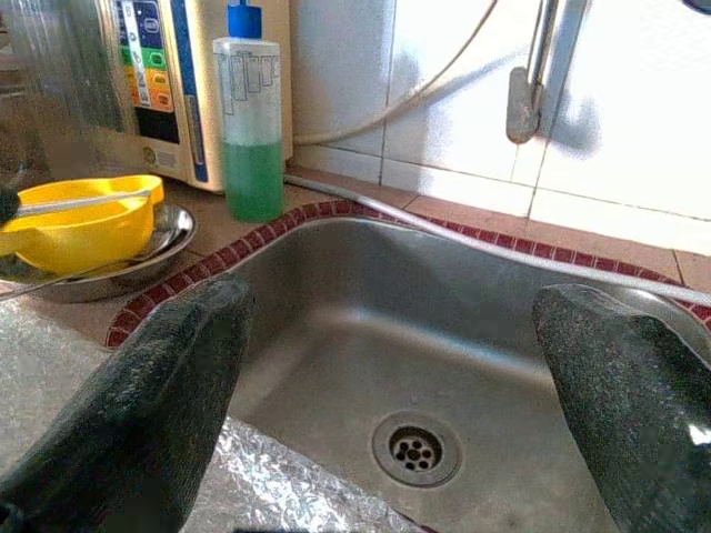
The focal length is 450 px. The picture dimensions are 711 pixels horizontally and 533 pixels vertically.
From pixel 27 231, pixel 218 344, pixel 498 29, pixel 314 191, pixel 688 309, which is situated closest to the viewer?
pixel 218 344

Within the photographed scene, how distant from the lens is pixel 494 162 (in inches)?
20.43

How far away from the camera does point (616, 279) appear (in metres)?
0.412

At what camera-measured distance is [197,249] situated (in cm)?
41.4

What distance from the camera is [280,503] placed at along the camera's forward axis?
18.4cm

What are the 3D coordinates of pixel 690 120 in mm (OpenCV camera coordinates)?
(322, -135, 422)

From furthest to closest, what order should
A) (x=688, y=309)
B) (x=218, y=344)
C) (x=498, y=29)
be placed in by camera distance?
1. (x=498, y=29)
2. (x=688, y=309)
3. (x=218, y=344)

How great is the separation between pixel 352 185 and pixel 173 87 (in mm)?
239

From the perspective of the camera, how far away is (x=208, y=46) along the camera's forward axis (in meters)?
0.416

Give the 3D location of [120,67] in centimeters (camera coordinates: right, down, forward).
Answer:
(-23.9, -19.9, 45.3)

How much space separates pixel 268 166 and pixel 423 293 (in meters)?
0.228

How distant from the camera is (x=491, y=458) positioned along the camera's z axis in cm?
42.9

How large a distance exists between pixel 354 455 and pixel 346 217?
259 mm

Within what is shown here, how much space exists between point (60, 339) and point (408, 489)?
30.8 cm

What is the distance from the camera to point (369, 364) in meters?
0.525

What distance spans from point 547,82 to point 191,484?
49.8 cm

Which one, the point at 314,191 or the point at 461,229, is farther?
the point at 314,191

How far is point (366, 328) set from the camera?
1.837 ft

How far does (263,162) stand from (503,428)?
14.37 inches

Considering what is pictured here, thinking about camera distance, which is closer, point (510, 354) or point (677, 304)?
point (677, 304)

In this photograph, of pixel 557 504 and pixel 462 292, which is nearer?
pixel 557 504

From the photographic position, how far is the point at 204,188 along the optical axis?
0.488m

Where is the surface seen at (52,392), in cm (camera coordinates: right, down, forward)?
(-16.0, 7.0, 23.5)
